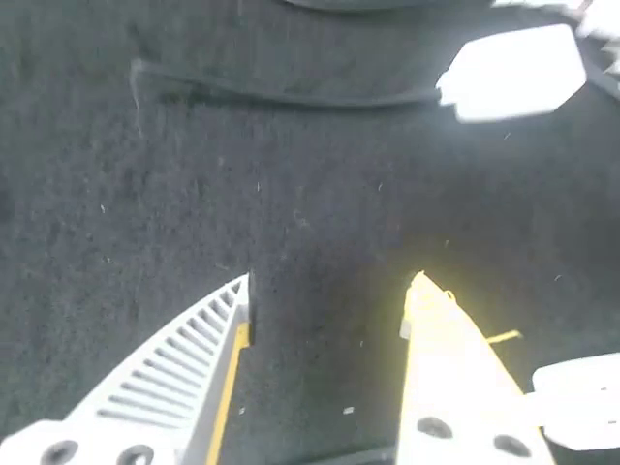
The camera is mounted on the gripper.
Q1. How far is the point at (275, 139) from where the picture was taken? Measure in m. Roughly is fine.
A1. 0.19

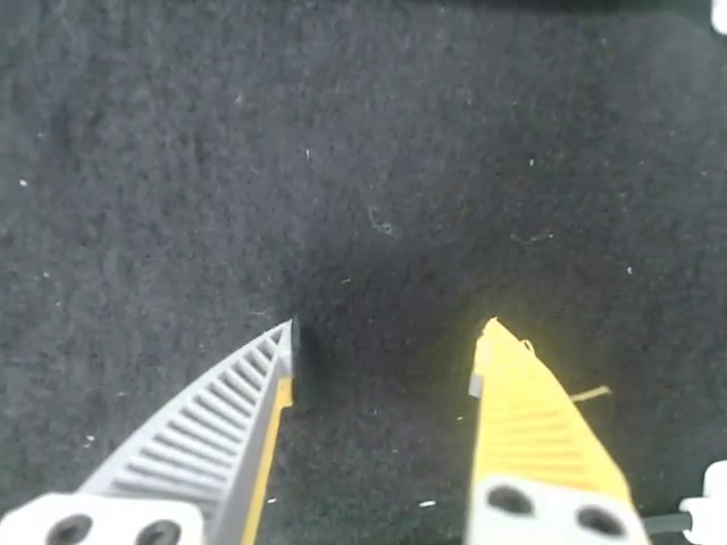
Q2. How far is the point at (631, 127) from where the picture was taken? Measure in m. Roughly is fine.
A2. 0.12

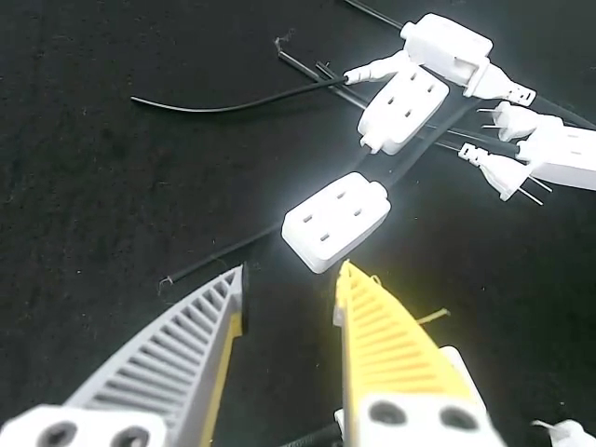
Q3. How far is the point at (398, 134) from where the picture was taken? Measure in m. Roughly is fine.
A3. 0.23

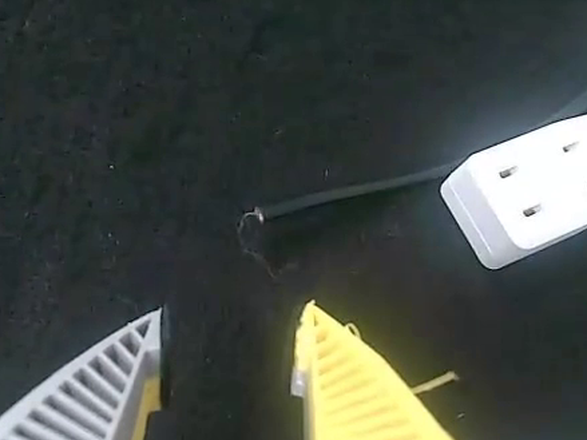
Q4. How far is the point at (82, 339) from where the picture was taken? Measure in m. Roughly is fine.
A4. 0.15

